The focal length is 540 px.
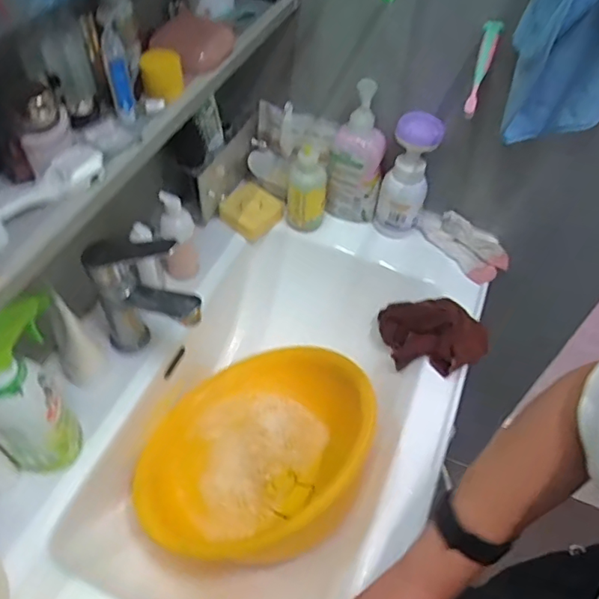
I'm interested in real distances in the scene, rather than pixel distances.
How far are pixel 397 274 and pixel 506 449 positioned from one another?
1.460ft

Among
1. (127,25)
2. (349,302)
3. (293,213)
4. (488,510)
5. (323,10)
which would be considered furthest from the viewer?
(349,302)

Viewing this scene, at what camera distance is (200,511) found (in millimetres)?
691

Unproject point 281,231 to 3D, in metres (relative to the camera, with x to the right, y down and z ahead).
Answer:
(-0.030, -0.112, 0.894)

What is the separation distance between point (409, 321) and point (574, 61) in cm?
37.9

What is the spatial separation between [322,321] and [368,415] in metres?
0.329

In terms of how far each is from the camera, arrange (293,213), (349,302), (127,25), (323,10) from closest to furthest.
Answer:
(127,25) → (323,10) → (293,213) → (349,302)

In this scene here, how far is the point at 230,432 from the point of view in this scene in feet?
2.512

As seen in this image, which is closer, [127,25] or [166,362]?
[127,25]

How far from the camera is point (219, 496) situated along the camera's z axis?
710 mm

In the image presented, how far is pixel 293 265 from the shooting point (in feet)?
3.046

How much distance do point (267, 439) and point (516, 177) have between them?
1.744 feet

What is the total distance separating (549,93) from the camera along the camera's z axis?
2.076 feet

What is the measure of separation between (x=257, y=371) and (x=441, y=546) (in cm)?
39.2

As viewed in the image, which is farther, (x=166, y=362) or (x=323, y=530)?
(x=166, y=362)

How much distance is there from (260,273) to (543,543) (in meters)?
0.578

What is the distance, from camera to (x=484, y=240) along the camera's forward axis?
0.884 meters

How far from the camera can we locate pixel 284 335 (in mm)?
992

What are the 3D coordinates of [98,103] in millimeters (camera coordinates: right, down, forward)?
(-191, -186, 514)

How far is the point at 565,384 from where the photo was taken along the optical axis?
1.377 ft

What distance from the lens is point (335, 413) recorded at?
73.6cm

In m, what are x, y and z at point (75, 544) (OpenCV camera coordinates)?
(-0.247, 0.270, 0.596)

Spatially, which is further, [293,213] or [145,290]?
[293,213]
